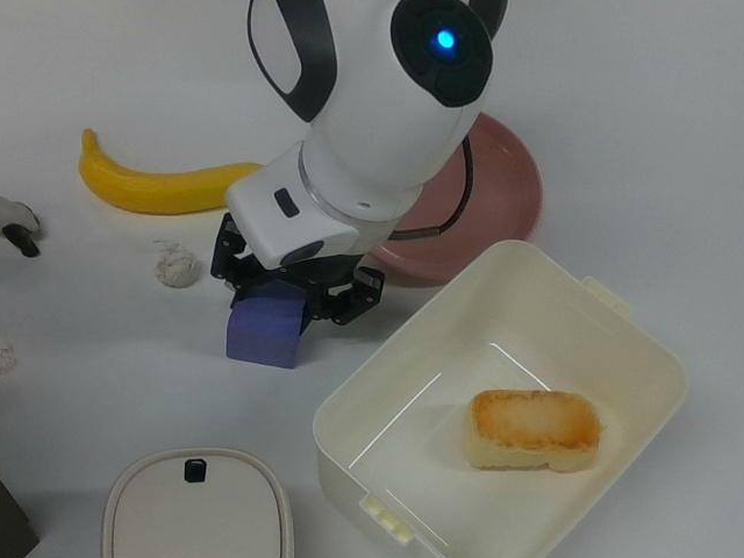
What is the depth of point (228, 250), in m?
0.818
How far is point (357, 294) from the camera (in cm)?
83.3
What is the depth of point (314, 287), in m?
0.821
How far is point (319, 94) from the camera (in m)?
0.647
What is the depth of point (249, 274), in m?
0.840
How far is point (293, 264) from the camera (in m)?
0.771
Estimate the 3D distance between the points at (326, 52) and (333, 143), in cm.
5.5
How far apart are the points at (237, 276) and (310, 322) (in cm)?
7.7
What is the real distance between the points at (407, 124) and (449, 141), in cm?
3.3
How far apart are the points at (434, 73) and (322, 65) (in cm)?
7.8
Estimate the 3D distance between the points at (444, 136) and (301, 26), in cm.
11.3
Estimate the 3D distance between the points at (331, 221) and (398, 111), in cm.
11.4
